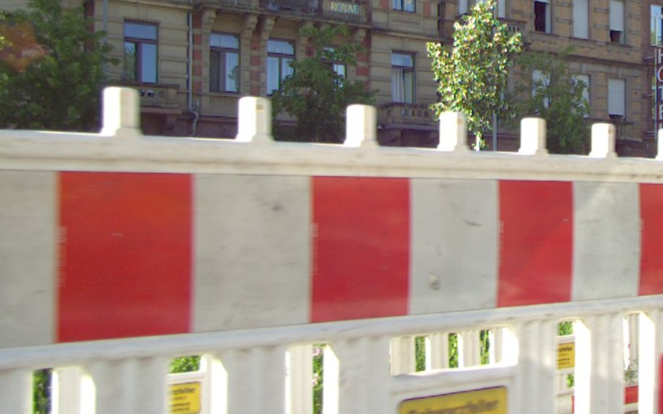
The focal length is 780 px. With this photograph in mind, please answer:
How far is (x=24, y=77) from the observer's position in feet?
72.3

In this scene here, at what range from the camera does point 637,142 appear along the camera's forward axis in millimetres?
38213

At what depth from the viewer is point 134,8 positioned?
28682 mm

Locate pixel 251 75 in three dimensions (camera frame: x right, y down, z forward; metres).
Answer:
(-2.98, -4.83, 30.59)

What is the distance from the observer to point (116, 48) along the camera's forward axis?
28.5 m

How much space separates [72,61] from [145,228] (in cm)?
833

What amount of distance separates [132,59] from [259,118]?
4924 mm

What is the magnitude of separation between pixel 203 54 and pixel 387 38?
25.0 ft

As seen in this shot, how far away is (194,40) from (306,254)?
17716 millimetres

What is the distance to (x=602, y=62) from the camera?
37236 millimetres

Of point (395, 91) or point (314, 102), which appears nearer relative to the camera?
point (314, 102)

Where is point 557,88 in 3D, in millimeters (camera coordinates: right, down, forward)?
(8847, -4463, 29739)

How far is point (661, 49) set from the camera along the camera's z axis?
36.9m

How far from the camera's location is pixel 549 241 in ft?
5.39

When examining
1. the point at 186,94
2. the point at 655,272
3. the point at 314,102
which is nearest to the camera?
the point at 655,272

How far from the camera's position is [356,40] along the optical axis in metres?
26.3

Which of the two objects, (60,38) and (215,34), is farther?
(215,34)

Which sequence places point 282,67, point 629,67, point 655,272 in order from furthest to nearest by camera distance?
point 629,67 → point 282,67 → point 655,272

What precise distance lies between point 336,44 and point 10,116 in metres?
10.0

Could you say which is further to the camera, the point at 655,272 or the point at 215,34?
the point at 215,34

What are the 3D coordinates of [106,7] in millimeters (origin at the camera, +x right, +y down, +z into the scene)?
(-7692, -6665, 28333)

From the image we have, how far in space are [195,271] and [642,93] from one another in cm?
3162

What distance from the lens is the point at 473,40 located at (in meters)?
17.4
